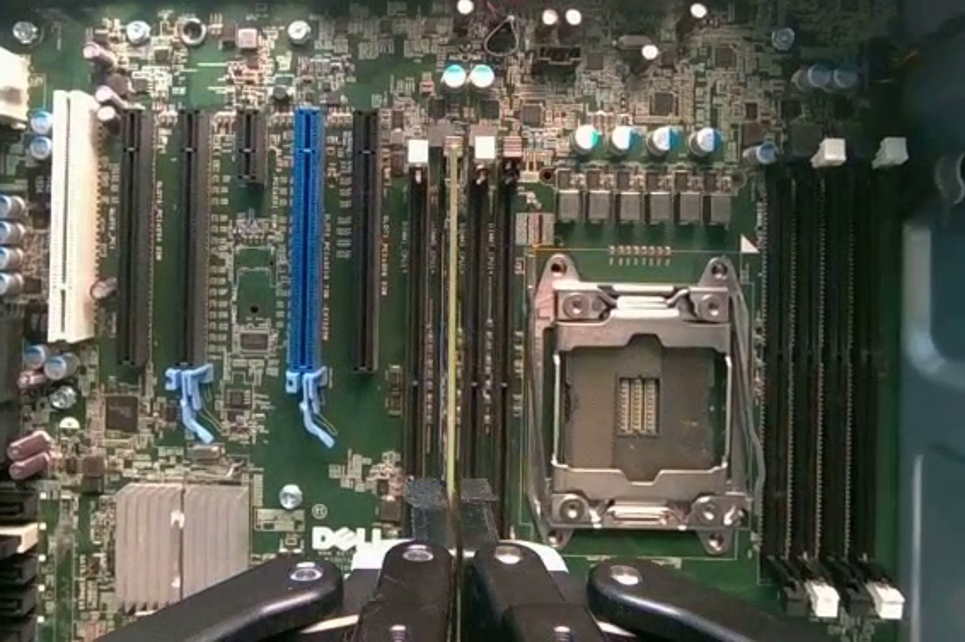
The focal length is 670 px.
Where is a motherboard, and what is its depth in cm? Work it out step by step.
Location: (558, 257)
Opposite edges: (0, 304), (890, 300)
Span in the image = √((890 − 0)² + (304 − 300)²) = 890 px
True span ≈ 31.7 cm
Distance = focal length × true span ÷ span in the image = 670 × 31.7 ÷ 890 = 23.9 cm
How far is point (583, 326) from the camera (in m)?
0.228
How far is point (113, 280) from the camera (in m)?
0.237
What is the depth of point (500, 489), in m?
0.233
